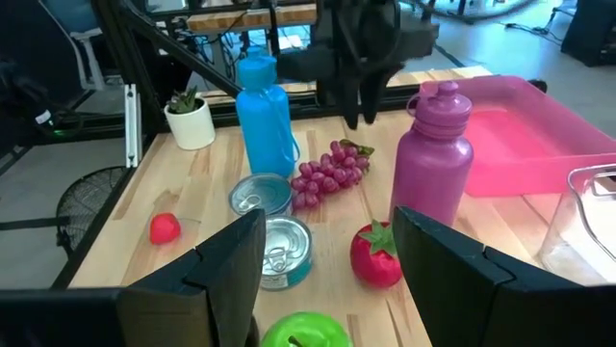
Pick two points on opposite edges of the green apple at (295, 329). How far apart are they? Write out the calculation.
Real span ≈ 6.0 cm
Edge pixels: (269, 329), (344, 329)
Span in the image = 344 − 269 = 75 px
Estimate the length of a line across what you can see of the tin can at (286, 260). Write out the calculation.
Real span ≈ 8.4 cm
Edge pixels: (286, 216), (286, 287)
Span in the image = 287 − 216 = 71 px
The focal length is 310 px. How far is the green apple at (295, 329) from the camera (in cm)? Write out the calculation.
Distance = focal length × real span ÷ span in the image = 310 × 6.0 ÷ 75 = 24.8 cm
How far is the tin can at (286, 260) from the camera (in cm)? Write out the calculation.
Distance = focal length × real span ÷ span in the image = 310 × 8.4 ÷ 71 = 36.7 cm
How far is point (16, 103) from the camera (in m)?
0.580
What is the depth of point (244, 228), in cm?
8.7
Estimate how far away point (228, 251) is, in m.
0.073
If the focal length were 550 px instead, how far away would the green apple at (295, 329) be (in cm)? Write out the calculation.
Distance = focal length × real span ÷ span in the image = 550 × 6.0 ÷ 75 = 44.0 cm
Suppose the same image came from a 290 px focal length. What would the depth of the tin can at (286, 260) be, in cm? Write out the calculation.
Distance = focal length × real span ÷ span in the image = 290 × 8.4 ÷ 71 = 34.3 cm
